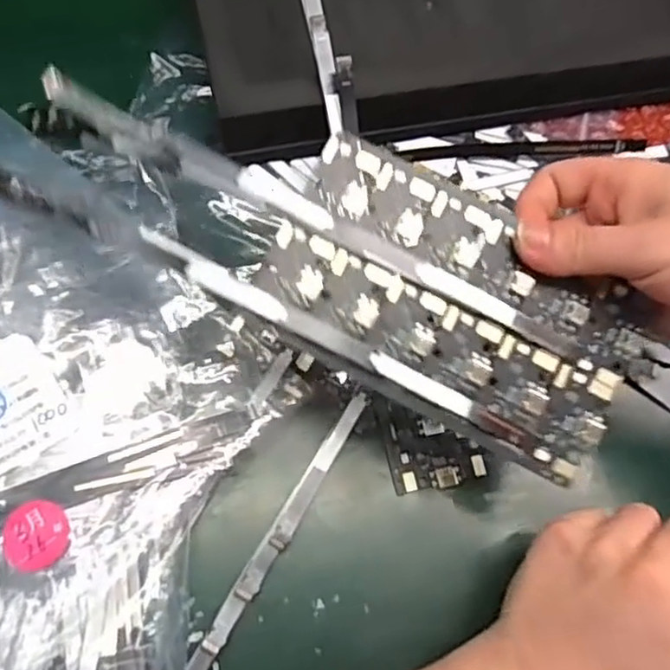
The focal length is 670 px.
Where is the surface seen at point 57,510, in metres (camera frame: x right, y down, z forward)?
(-0.106, 0.067, 0.254)

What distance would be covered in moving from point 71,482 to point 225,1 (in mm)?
246

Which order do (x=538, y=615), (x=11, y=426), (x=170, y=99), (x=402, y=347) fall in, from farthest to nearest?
(x=170, y=99), (x=11, y=426), (x=402, y=347), (x=538, y=615)

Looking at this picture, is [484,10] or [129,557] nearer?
[129,557]

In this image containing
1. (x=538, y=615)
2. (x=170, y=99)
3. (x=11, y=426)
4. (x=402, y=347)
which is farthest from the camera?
(x=170, y=99)

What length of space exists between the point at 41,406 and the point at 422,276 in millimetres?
161

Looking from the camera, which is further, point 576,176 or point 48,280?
point 48,280

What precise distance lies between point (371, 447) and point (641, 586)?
11.7cm

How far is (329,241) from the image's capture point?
0.24m

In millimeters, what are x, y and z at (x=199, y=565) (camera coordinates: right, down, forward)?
(-55, 93, 269)

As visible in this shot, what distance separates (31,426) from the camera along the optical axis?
10.50 inches

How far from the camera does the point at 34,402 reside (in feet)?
0.88

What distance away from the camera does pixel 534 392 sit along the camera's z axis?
0.24m

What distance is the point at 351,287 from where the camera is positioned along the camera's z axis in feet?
0.80

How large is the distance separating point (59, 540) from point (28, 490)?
0.94 inches

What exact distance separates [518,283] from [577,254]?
0.074ft

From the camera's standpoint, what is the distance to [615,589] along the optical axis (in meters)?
0.20

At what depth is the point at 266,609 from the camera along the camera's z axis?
0.868 ft

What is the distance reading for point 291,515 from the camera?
0.27 metres

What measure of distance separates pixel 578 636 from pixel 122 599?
0.16 metres

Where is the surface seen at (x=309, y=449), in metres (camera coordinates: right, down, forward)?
(-0.011, 0.049, 0.289)

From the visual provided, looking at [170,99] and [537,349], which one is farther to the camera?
[170,99]

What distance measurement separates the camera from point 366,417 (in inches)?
11.34
